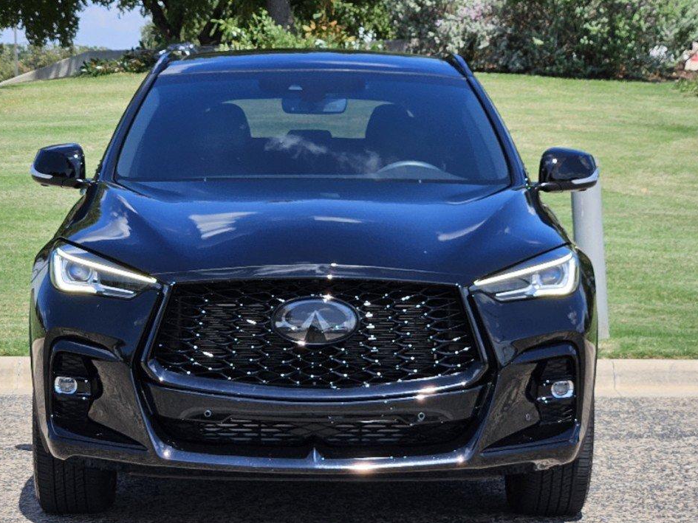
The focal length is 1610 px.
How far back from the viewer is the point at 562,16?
109 feet

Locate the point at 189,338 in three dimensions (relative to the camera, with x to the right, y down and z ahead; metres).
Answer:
(-0.54, 0.26, 5.44)

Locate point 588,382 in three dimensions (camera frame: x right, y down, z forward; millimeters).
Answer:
(855, 433, 5763)

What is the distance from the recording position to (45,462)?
19.4ft

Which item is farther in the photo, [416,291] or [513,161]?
[513,161]

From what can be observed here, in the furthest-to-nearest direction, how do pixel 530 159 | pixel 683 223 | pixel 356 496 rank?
pixel 530 159 → pixel 683 223 → pixel 356 496

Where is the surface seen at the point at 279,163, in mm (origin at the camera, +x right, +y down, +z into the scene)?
(-291, -411, 6758)

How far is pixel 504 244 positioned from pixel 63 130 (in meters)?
19.0

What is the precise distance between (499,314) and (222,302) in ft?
3.10

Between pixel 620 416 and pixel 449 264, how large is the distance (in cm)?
322

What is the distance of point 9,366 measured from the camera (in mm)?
9079

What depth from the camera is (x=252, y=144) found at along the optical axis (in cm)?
689

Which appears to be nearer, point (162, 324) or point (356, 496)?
point (162, 324)

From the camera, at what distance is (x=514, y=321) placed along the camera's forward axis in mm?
5523

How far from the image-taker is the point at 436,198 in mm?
6232

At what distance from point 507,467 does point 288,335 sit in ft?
2.99

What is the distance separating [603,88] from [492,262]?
25.7 m

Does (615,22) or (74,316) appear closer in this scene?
(74,316)

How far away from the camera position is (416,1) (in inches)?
1389

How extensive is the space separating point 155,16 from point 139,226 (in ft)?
171

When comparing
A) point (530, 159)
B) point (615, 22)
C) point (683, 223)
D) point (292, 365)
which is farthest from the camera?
point (615, 22)

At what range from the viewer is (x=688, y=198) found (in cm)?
1865

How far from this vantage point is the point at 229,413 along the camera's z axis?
538 cm
